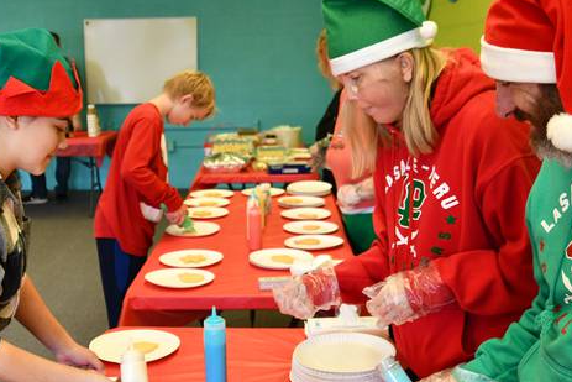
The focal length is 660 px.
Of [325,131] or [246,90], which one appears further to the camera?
[246,90]

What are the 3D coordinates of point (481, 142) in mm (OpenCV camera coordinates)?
(435, -108, 1464)

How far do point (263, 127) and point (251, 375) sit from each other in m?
6.37

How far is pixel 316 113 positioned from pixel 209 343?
6.49m

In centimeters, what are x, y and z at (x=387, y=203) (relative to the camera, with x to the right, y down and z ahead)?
(28, 3, 181)

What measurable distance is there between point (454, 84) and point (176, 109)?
6.95ft

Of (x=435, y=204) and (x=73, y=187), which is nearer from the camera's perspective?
(x=435, y=204)

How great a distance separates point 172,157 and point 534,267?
22.8 ft

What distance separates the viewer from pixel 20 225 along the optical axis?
1568 millimetres

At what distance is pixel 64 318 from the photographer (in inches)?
169

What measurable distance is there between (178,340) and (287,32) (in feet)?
20.6

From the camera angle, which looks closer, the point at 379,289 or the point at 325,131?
the point at 379,289

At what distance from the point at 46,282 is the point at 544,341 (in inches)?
176

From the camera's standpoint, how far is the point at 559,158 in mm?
1104

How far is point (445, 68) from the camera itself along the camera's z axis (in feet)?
5.30

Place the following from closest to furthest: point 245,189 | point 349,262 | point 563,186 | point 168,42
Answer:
1. point 563,186
2. point 349,262
3. point 245,189
4. point 168,42

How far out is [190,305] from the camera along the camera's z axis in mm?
2381

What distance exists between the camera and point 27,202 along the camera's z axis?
758 cm

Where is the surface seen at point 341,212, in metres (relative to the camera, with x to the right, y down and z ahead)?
(0.31, 0.12, 3.65)

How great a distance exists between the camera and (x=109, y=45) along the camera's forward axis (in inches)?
304

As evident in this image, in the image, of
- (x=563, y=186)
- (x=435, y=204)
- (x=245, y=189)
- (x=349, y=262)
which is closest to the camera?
(x=563, y=186)

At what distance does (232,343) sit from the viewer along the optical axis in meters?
1.94

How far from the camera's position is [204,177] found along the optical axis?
4922mm
